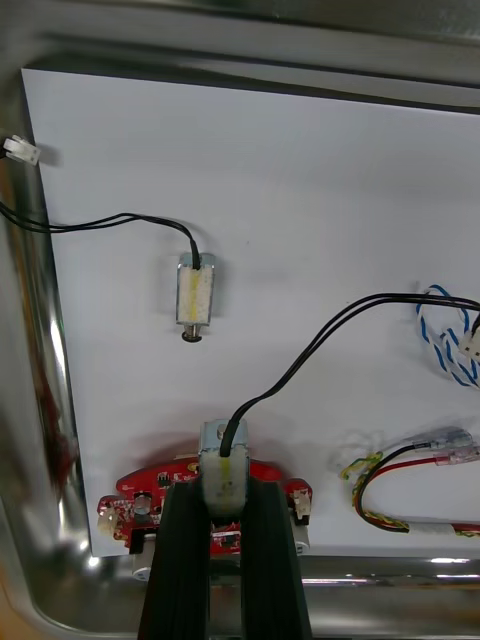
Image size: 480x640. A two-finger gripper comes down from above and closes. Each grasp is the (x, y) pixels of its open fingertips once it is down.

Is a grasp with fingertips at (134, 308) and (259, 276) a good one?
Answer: Yes

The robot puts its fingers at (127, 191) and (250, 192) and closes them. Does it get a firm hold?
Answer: No

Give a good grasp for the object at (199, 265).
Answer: [[137, 287], [250, 274]]

